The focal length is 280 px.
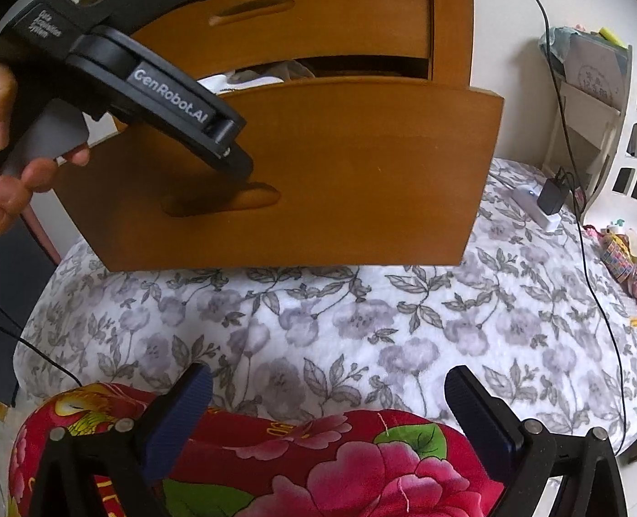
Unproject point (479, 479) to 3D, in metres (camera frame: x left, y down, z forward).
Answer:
(-0.092, 0.124, 0.101)

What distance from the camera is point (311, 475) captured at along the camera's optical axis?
10.0 centimetres

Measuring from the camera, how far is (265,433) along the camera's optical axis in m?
0.202

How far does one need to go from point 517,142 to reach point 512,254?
0.454 meters

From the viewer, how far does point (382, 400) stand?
0.261 m

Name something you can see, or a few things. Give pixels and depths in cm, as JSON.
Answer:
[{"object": "red floral quilted cushion", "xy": [321, 473], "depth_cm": 10.2}]

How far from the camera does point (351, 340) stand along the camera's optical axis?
1.040ft

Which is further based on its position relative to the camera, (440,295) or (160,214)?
(440,295)

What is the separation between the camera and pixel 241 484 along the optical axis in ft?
0.303

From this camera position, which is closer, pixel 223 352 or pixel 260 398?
pixel 260 398

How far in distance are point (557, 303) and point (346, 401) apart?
1.143 ft

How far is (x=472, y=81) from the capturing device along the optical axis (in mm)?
507

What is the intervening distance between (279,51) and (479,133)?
248 millimetres

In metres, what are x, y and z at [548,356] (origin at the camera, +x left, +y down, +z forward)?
(-0.301, 0.120, 0.255)

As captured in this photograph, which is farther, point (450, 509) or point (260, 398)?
point (260, 398)

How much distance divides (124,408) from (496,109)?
0.326 m

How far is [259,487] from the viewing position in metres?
0.092

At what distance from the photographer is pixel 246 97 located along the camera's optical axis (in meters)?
0.126
